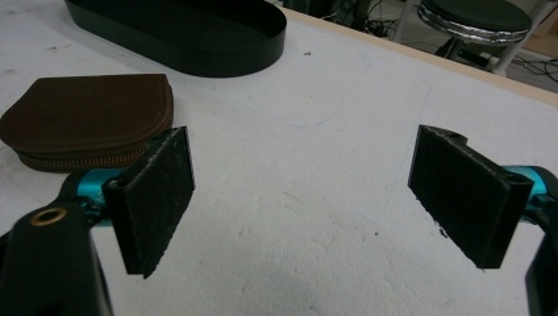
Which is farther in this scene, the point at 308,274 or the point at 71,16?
the point at 71,16

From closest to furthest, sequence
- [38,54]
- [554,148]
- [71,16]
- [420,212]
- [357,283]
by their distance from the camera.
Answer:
[357,283] < [420,212] < [554,148] < [38,54] < [71,16]

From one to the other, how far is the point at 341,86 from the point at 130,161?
0.21 m

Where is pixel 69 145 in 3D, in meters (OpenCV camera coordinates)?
(-0.132, -0.008, 0.179)

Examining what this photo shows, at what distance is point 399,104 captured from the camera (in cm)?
28.2

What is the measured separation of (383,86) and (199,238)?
0.789ft

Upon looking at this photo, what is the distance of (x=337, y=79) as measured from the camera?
0.30 m

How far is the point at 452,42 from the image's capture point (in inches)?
35.59

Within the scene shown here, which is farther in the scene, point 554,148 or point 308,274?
point 554,148

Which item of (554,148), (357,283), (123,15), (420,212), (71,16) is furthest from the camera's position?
(123,15)

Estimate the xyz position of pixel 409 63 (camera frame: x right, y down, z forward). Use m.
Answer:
(0.157, -0.112, 0.341)

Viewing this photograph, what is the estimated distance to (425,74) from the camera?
12.83 inches

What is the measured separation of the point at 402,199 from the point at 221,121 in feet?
0.51

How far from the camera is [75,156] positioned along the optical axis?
183 millimetres

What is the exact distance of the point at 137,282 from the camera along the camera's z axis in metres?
0.15

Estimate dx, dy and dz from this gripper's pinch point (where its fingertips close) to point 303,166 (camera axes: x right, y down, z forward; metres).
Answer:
(0.010, 0.000, 0.105)

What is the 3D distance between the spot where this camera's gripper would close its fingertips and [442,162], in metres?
0.05

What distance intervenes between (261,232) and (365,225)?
6.7 centimetres

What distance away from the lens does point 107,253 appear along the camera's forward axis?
0.16 metres

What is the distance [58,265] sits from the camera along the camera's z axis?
51mm

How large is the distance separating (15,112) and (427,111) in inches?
13.14

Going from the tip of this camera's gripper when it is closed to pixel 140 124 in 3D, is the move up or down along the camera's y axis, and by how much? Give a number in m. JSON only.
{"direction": "up", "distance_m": 0.029}

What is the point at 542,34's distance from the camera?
1.92m

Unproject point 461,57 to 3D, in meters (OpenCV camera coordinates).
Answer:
(1.152, -0.633, 1.790)

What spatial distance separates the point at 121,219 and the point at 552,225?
10.1 centimetres

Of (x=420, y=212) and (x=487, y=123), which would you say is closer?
(x=420, y=212)

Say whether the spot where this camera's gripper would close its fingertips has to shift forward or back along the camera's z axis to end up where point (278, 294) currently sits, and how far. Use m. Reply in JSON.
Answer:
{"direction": "forward", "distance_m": 0.041}
